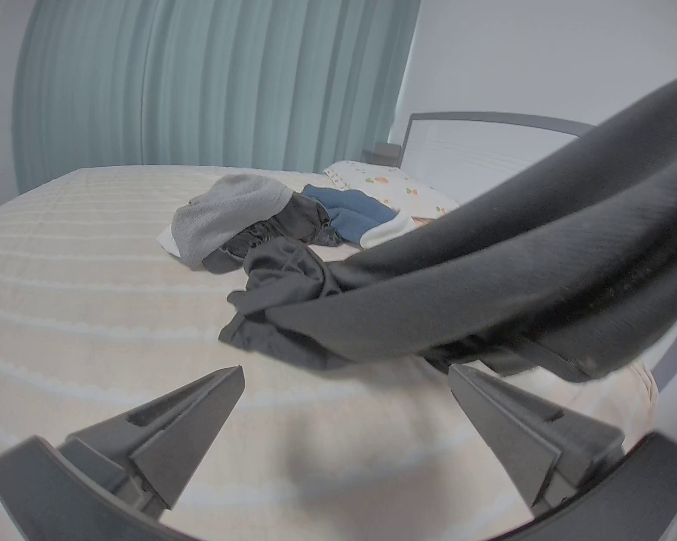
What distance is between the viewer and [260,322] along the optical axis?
23.4cm

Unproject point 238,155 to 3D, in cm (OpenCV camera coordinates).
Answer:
(-65.4, -74.3, 128.1)

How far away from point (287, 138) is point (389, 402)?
5.016 feet

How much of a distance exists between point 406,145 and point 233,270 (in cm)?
122.7

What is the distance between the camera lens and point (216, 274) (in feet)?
1.00

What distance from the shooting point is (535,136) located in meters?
0.46

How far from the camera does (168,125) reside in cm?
104.9

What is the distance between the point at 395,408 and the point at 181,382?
20.0cm

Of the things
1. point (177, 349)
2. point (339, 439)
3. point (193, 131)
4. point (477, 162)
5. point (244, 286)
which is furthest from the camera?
point (193, 131)

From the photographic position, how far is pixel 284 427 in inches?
6.28

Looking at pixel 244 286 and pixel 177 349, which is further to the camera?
pixel 244 286

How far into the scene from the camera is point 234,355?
0.679 feet

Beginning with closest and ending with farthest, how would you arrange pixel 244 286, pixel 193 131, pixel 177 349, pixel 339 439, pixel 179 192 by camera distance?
1. pixel 339 439
2. pixel 177 349
3. pixel 244 286
4. pixel 179 192
5. pixel 193 131

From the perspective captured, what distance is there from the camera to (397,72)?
3.853 ft

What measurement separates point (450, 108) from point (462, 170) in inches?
14.14

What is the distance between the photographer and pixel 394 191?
70.2 cm

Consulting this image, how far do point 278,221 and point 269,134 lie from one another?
1.22m

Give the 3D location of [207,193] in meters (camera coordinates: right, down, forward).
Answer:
(-0.221, -0.128, 0.332)

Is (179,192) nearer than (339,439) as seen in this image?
No

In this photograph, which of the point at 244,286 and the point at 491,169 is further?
the point at 491,169

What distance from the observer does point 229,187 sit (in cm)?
34.1

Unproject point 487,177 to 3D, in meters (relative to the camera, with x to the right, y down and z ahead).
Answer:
(0.525, -0.327, 0.657)

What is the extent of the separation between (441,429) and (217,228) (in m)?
0.36
